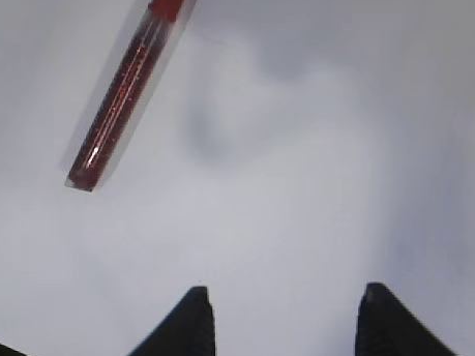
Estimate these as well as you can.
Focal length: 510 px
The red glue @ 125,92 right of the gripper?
no

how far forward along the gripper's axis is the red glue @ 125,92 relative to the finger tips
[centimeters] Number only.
14.9

